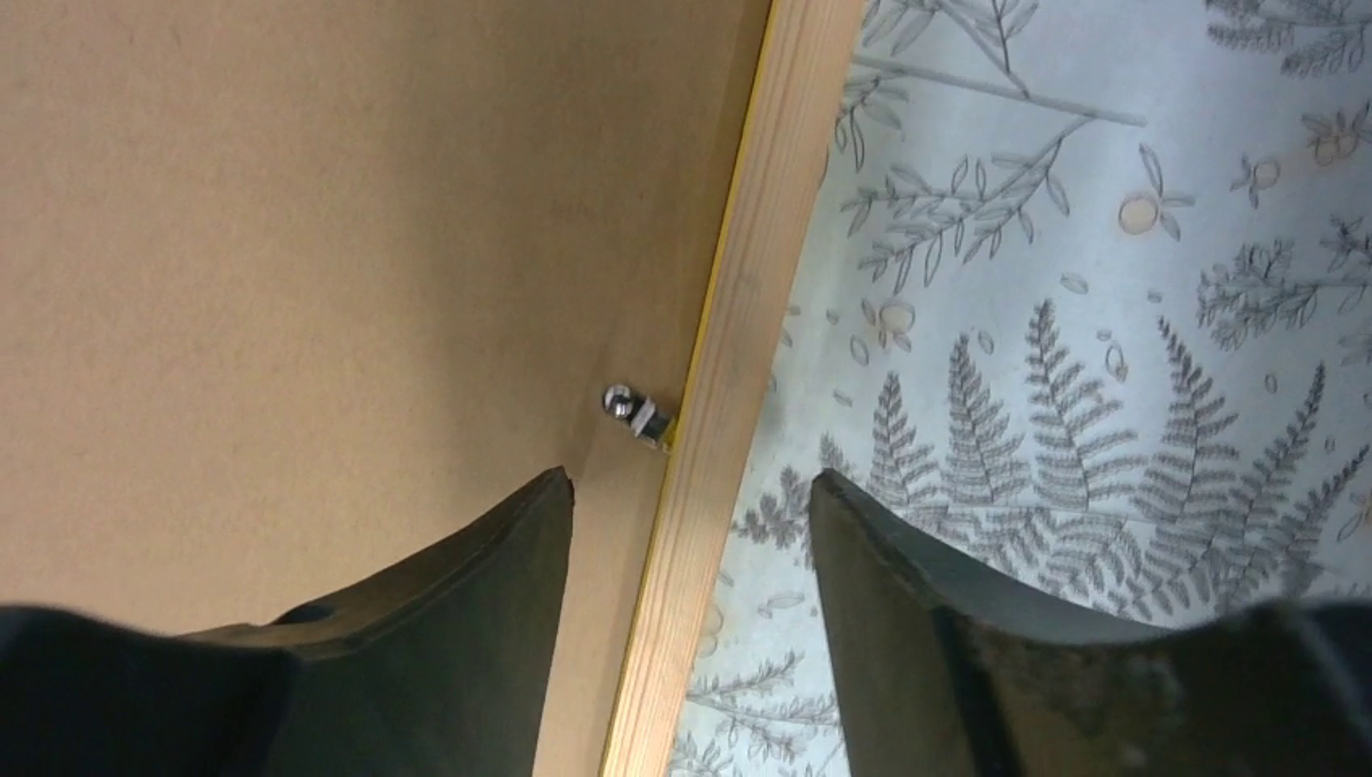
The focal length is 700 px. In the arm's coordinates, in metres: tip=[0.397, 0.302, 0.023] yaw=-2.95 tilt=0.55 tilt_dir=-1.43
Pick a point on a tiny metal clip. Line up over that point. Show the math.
Tiny metal clip: pixel (626, 403)
Going straight down, the gripper lands at: (688, 462)
Gap right in the picture ≈ -0.014 m
Gap up in the picture ≈ 0.014 m
Picture right, in the arm's axes = (cos(yaw), sin(yaw)) = (cos(-2.95), sin(-2.95)) = (-0.982, -0.190)
Picture up, in the arm's axes = (-sin(yaw), cos(yaw)) = (0.190, -0.982)
Move = gap right × picture right + gap up × picture up = -0.014 × (-0.982, -0.190) + 0.014 × (0.190, -0.982) = (0.016, -0.011) m
Target = tip + move = (0.397, 0.302) + (0.016, -0.011) = (0.413, 0.291) m
Distance to move = √(0.016² + (-0.011)²) = 0.019 m
Lined up before the move (within 0.02 m)? 0.019 < 0.02, so yes
